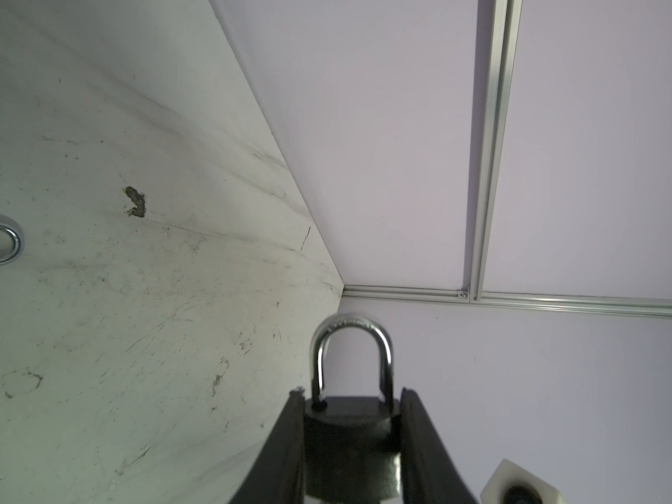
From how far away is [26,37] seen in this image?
0.242 m

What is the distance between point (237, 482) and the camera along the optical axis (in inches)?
18.52

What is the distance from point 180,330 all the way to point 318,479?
34.8 centimetres

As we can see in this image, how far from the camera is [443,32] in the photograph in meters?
0.373

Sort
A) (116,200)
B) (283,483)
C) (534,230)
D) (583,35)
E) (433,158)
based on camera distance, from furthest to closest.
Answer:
(534,230), (433,158), (583,35), (116,200), (283,483)

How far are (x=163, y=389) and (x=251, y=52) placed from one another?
0.475 meters

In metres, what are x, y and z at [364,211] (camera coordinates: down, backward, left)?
(-0.091, -0.665, -0.070)

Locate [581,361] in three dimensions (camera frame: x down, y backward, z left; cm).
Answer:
(24.1, -63.0, -57.7)

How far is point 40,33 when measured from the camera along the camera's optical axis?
0.818 feet

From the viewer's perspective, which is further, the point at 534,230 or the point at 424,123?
the point at 534,230

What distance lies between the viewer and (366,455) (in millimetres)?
78

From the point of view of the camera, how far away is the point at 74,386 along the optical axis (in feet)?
0.900

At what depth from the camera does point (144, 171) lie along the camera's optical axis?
0.329 metres

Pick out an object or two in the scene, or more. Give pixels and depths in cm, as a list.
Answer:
- black padlock [351, 432]: 7.9 cm

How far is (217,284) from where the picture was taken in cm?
42.5

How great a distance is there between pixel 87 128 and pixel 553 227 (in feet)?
2.392

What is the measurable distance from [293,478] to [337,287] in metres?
0.772

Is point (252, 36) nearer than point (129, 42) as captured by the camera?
No
